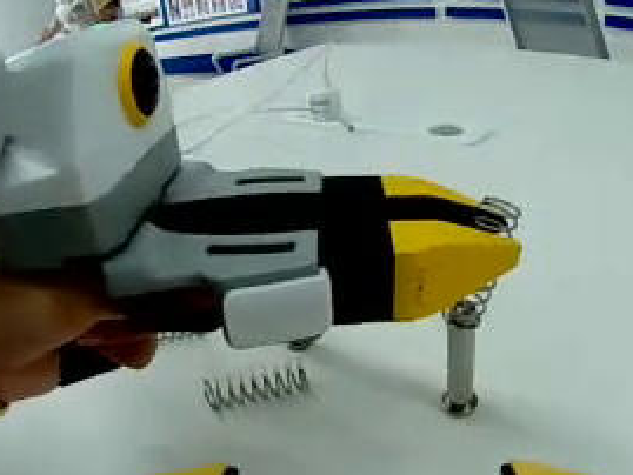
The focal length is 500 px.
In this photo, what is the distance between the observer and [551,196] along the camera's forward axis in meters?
0.370

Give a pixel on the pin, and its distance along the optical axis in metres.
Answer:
(455, 365), 0.192 metres

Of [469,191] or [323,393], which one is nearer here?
[323,393]

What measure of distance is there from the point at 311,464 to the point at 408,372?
0.224 feet

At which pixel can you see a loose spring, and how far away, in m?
[257,391], 0.234 m

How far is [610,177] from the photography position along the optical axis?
38.2cm

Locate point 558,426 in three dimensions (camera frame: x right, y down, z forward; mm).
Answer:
(104, 83, 186)

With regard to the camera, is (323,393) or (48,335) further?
(323,393)

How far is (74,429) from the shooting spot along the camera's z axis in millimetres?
228

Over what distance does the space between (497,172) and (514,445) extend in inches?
11.54

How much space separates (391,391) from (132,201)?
14.8 centimetres

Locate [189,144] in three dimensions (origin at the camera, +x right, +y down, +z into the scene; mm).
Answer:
(-172, -124, 643)

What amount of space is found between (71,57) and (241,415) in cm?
17.5

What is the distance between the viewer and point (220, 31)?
327.9 cm

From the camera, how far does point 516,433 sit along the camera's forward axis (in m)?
0.188

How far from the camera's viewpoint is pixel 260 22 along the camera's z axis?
2.790 m

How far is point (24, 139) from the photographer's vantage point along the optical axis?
0.394 feet

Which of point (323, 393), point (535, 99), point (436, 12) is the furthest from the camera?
point (436, 12)

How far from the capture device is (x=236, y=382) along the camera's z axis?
246mm
